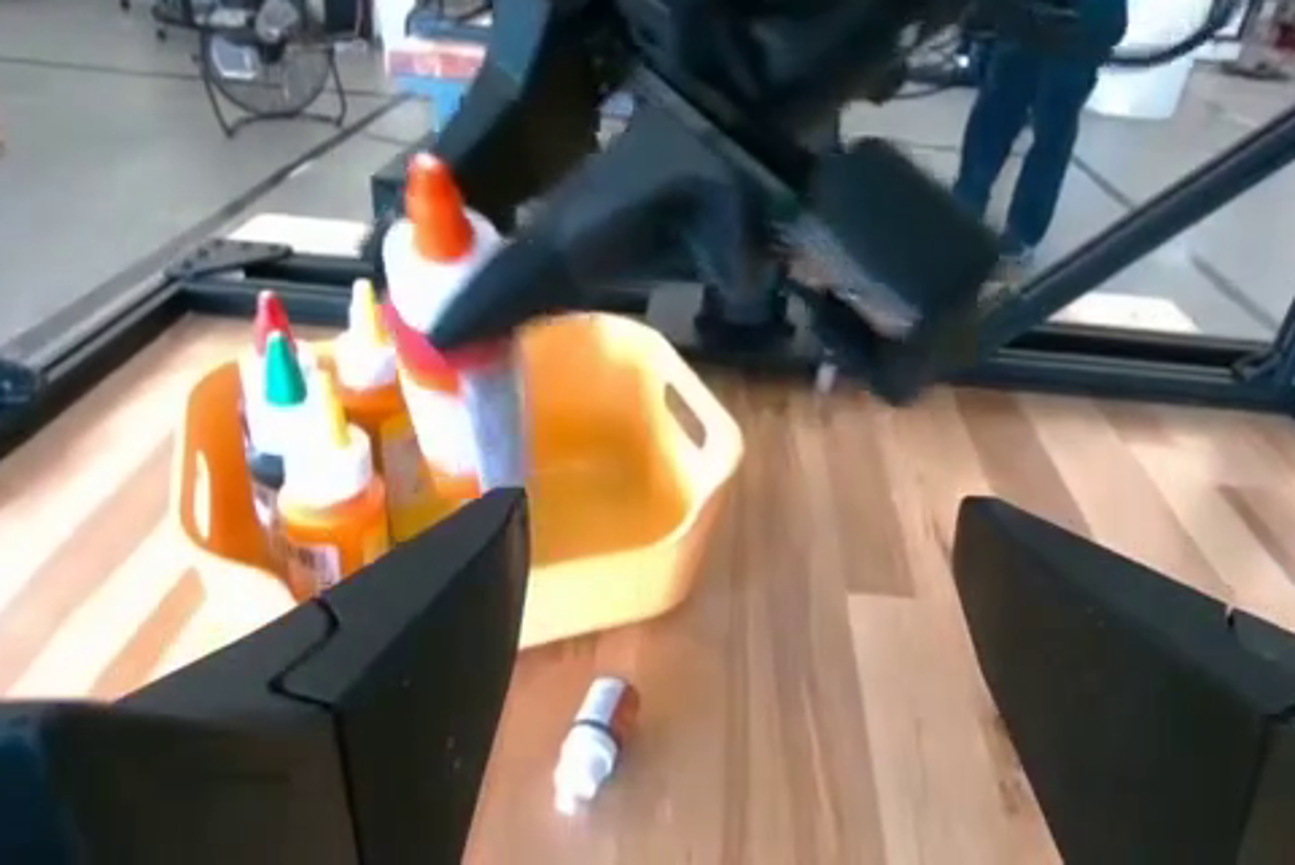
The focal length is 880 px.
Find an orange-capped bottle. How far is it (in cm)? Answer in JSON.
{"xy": [332, 502], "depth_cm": 28.5}
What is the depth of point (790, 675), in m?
0.345
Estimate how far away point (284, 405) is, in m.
0.300
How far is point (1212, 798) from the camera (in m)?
0.063
